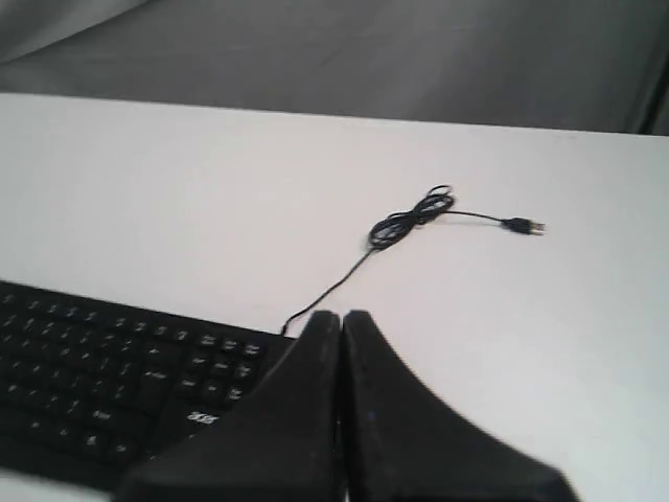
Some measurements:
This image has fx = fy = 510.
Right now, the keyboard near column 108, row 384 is thirty-four centimetres from the gripper tips.
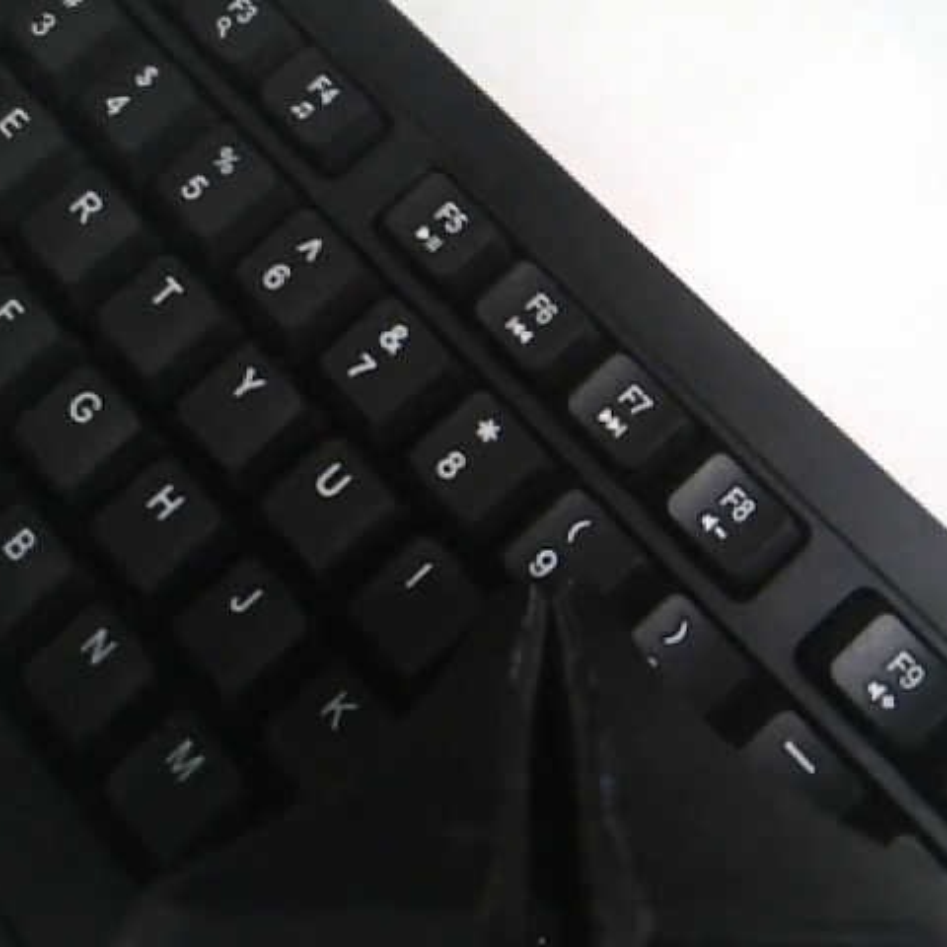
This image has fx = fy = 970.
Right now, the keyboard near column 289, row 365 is six centimetres from the gripper tips.
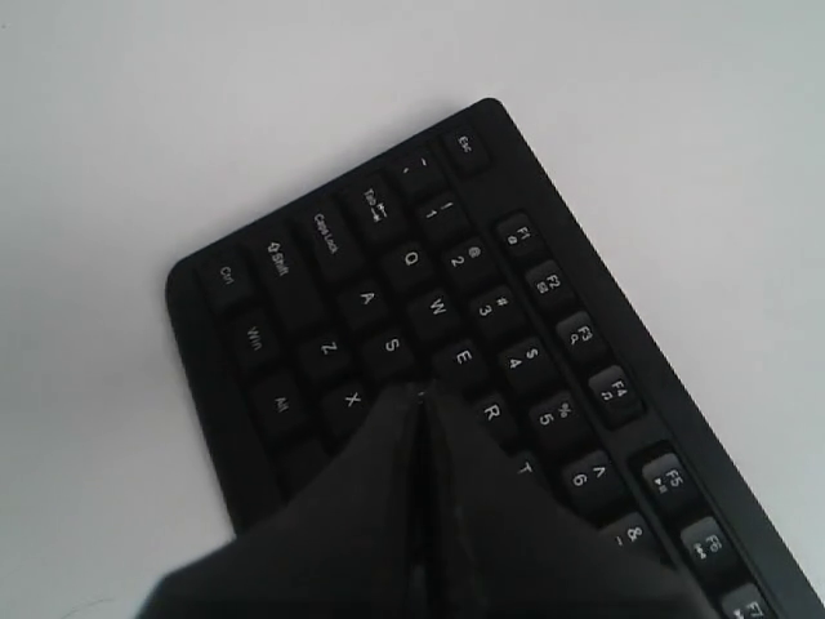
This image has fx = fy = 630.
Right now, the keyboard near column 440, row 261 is ten centimetres from the gripper tips.
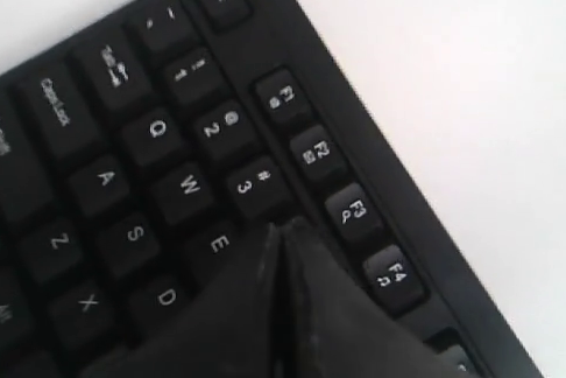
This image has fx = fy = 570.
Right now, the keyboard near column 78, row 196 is seven centimetres from the gripper tips.
